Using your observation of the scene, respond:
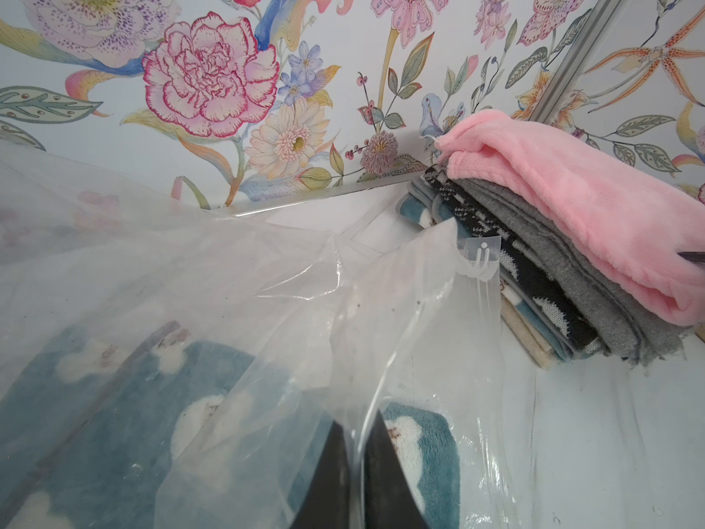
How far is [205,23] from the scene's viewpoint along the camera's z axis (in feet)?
1.05

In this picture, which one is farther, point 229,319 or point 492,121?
point 492,121

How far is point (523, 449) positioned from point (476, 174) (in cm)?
29.2

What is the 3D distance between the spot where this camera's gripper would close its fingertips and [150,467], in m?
0.24

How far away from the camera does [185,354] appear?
30.3cm

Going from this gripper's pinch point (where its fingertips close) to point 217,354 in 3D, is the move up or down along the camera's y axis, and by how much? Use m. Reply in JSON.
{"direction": "down", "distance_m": 0.038}

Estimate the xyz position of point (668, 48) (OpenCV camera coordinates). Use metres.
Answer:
(0.602, -0.385, 0.538)

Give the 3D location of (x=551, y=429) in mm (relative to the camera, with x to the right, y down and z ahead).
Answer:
(222, 172, 330)

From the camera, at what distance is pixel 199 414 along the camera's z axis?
274 mm

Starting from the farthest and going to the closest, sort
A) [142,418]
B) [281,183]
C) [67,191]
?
[281,183] → [67,191] → [142,418]

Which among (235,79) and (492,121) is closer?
(235,79)

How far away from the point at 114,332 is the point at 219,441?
5.93 inches

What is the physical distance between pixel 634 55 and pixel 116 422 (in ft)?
3.24

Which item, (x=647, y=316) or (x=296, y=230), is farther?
(x=296, y=230)

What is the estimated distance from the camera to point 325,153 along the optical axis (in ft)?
1.67

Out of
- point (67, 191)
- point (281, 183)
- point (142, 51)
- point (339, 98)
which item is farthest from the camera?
point (281, 183)

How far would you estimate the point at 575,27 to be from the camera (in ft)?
1.98

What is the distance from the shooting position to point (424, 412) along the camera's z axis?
294mm

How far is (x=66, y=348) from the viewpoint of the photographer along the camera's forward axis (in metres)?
0.29

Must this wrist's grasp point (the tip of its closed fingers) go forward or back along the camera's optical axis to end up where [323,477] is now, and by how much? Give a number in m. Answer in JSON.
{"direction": "back", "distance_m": 0.028}

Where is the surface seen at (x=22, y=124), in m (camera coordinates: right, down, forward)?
(-0.331, -0.131, 0.302)

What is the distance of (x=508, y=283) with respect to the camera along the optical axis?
387 millimetres

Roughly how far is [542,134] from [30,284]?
0.62 m

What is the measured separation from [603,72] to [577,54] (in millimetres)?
69

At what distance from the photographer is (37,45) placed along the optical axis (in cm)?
27.2

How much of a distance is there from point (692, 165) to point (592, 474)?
0.61 m

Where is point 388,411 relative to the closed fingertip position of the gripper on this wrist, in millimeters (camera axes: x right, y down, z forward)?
(33, 84, 191)
